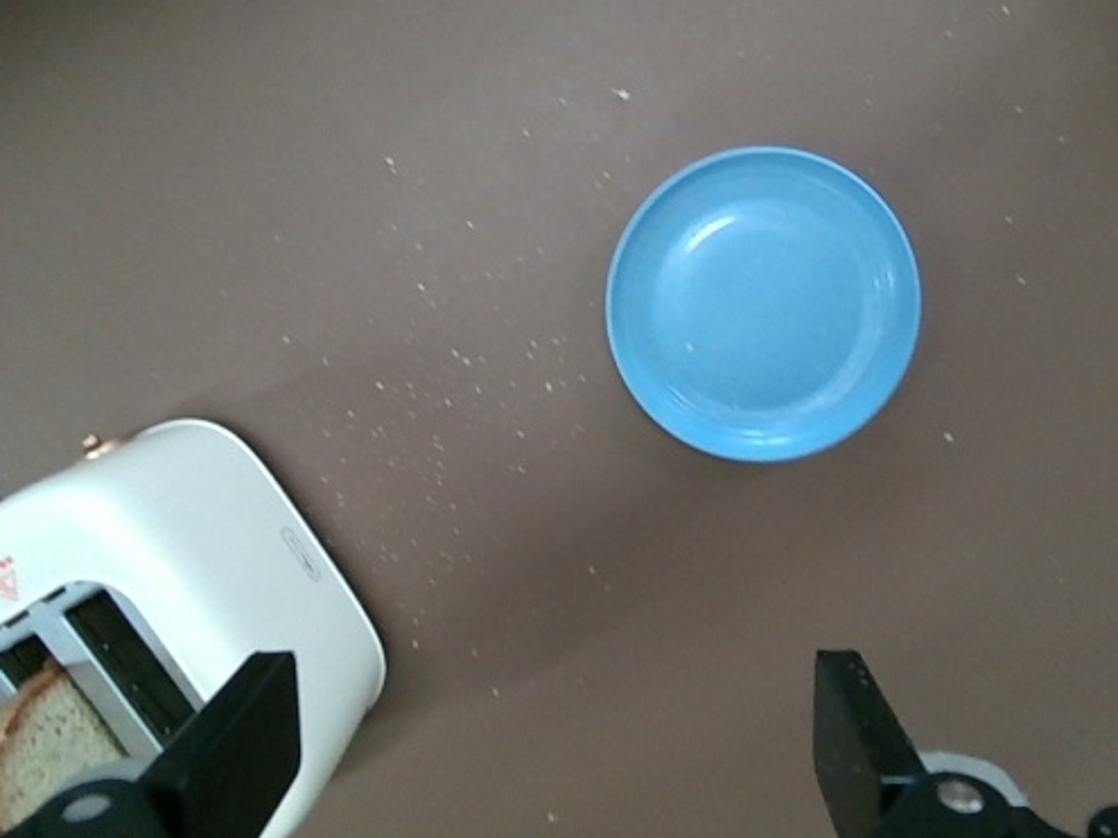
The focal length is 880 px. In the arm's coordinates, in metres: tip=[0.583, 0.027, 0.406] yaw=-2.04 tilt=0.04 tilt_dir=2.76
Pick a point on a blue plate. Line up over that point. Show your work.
Blue plate: pixel (766, 274)
Spot straight below the gripper: (597, 353)
Offset right in the picture ≈ 0.109 m
Offset up in the picture ≈ 0.050 m
Picture right, in the arm's axes = (cos(yaw), sin(yaw)) = (cos(-2.04), sin(-2.04)) = (-0.452, -0.892)
Picture up, in the arm's axes = (-sin(yaw), cos(yaw)) = (0.892, -0.452)
Move = offset right · picture right + offset up · picture up = 0.109 · (-0.452, -0.892) + 0.050 · (0.892, -0.452) = (-0.005, -0.120) m
Goal = tip + move = (0.583, 0.027) + (-0.005, -0.120) = (0.578, -0.093) m
Distance to move = √((-0.005)² + (-0.120)²) = 0.120 m
Lined up before moving (within 0.02 m)? 0.120 ≥ 0.02, so no
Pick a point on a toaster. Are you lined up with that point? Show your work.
Toaster: pixel (152, 565)
Spot straight below the gripper: (597, 353)
Offset right in the picture ≈ -0.216 m
Offset up in the picture ≈ -0.076 m
Picture right, in the arm's axes = (cos(yaw), sin(yaw)) = (cos(-2.04), sin(-2.04)) = (-0.452, -0.892)
Picture up, in the arm's axes = (-sin(yaw), cos(yaw)) = (0.892, -0.452)
Move = offset right · picture right + offset up · picture up = -0.216 · (-0.452, -0.892) + (-0.076) · (0.892, -0.452) = (0.030, 0.227) m
Goal = tip + move = (0.583, 0.027) + (0.030, 0.227) = (0.613, 0.254) m
Distance to move = √(0.030² + 0.227²) = 0.229 m
Lined up (within 0.02 m)? 0.229 ≥ 0.02, so no
